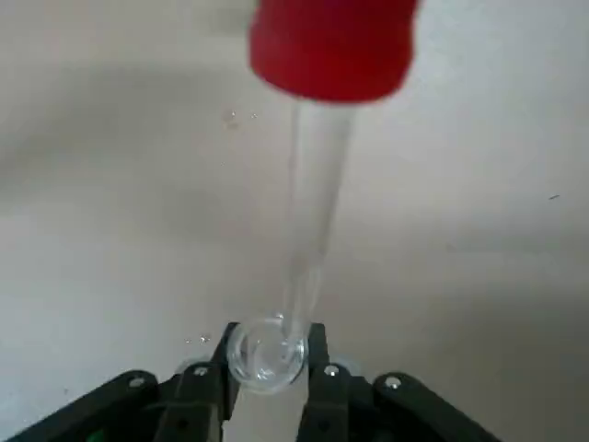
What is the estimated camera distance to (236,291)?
0.30 metres

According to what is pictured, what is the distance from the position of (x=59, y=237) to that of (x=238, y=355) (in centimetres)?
26.3

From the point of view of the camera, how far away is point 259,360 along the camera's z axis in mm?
133

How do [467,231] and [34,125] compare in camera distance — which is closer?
[467,231]

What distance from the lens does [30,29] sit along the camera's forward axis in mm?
345

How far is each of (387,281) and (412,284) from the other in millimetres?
21

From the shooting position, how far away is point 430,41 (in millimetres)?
335

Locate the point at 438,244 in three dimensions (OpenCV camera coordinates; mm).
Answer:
(122, 16, 304)

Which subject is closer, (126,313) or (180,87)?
(126,313)

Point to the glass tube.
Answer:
(309, 211)

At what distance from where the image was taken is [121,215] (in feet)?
1.03

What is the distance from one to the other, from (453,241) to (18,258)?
37.6 cm

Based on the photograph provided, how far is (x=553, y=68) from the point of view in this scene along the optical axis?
32.9cm

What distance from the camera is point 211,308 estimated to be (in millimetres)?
299

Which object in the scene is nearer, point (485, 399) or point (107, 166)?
point (485, 399)

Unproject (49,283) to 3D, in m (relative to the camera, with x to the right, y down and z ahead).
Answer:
(-0.212, 0.049, 0.304)

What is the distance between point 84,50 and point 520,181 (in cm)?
42.3

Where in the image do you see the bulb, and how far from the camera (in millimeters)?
[331,41], 267 millimeters

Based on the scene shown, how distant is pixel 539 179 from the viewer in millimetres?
312
